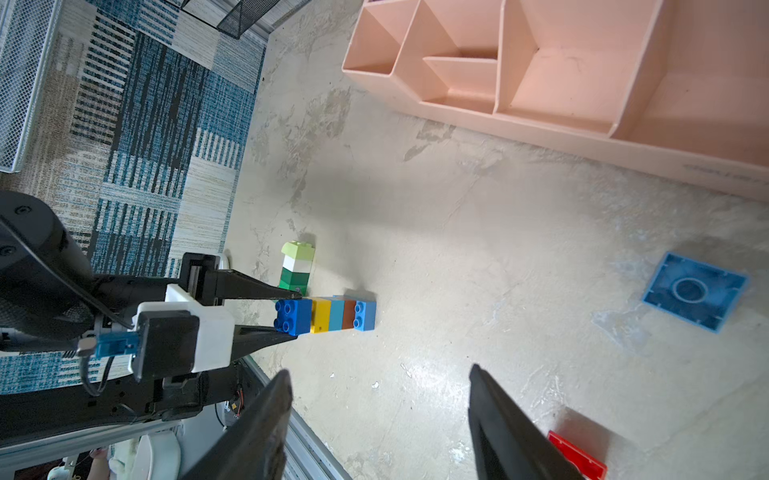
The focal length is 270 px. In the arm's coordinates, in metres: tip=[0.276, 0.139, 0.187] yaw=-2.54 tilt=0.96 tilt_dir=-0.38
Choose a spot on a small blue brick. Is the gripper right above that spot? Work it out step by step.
Small blue brick: at (294, 311)
Where the gripper would land: (513, 353)
Gap right in the image ≈ -0.171 m
Gap up in the image ≈ 0.032 m
Image right, in the arm's axes = (cos(yaw), sin(yaw)) = (cos(-2.54), sin(-2.54)) = (-0.824, -0.566)
Image up, in the arm's axes = (-sin(yaw), cos(yaw)) = (0.566, -0.824)
Move = gap right · image right + gap up · image up = -0.171 · (-0.824, -0.566) + 0.032 · (0.566, -0.824) = (0.159, 0.070) m
Goal = tip + move = (0.276, 0.139) + (0.159, 0.070) = (0.435, 0.209) m
Length of the move = √(0.159² + 0.070²) = 0.174 m
Lined up (within 0.02 m)? 0.174 ≥ 0.02, so no
